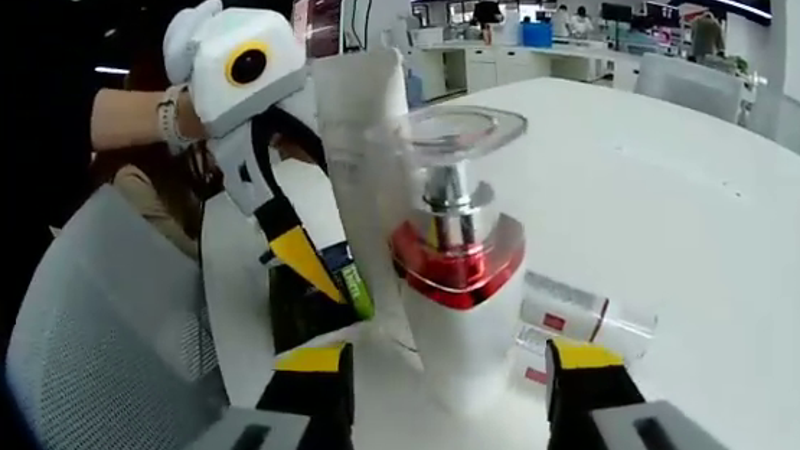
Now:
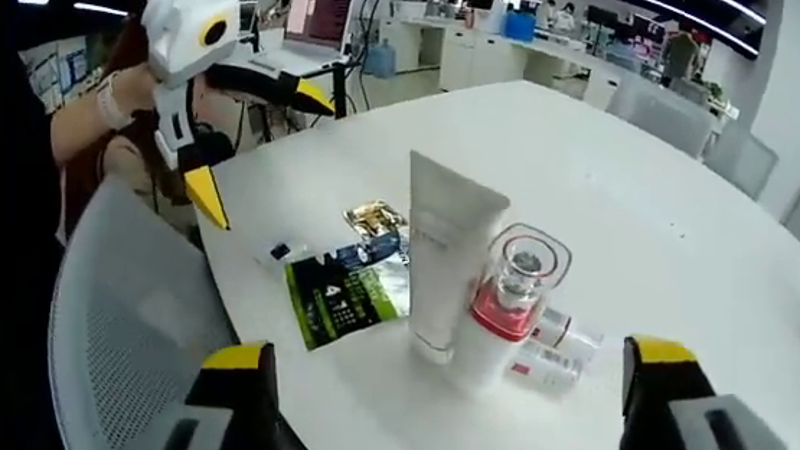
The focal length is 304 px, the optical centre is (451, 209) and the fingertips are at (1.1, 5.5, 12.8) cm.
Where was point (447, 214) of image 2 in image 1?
[345, 116]
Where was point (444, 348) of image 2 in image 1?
[416, 347]
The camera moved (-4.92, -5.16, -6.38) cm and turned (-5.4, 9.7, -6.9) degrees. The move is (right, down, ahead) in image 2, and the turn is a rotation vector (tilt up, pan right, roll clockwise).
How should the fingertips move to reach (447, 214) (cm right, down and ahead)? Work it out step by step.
In image 1: (345, 116)
Lens distortion: small
Corrected for the turn = (345, 116) rotated by (5.4, -9.7, 6.9) degrees = (293, 58)
Disparity in y = 58 − 214 = -156 px
Pixels from centre = 58 − 209 = -151 px
Depth = (focal length × move down − pixels from centre × move ahead) ÷ disparity = (304 × (-5.16) − (-151) × (-6.38)) ÷ (-156) = (-1568.64 − 963.38) ÷ (-156) = -2532.02 ÷ (-156) = 16.2 cm
Right of the camera = (x − centre x) × depth ÷ focal length = (447 − 451) × 16.2 ÷ 304 = -0.2 cm
Down from the camera = (y − centre y) × depth ÷ focal length = (214 − 209) × 16.2 ÷ 304 = 0.3 cm
From the fingertips = (right, down, depth) − fingertips = (-0.2, 0.3, 16.2) − (1.1, 5.5, 12.8) = (-1.3, -5.2, 3.4) cm
Between the fingers? no
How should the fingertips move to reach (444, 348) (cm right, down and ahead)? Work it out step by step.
In image 1: (416, 347)
Lens distortion: small
Corrected for the turn = (416, 347) rotated by (5.4, -9.7, 6.9) degrees = (350, 310)
Disparity in x = 350 − 444 = -94 px
Pixels from centre = 350 − 451 = -101 px
Depth = (focal length × move right − pixels from centre × move ahead) ÷ disparity = (304 × (-4.92) − (-101) × (-6.38)) ÷ (-94) = (-1495.68 − 644.38) ÷ (-94) = -2140.06 ÷ (-94) = 22.8 cm
Right of the camera ≈ -0.5 cm
Down from the camera ≈ 11.3 cm
From the fingertips = (right, down, depth) − fingertips = (-0.5, 11.3, 22.8) − (1.1, 5.5, 12.8) = (-1.6, 5.8, 10.0) cm
Between the fingers? no
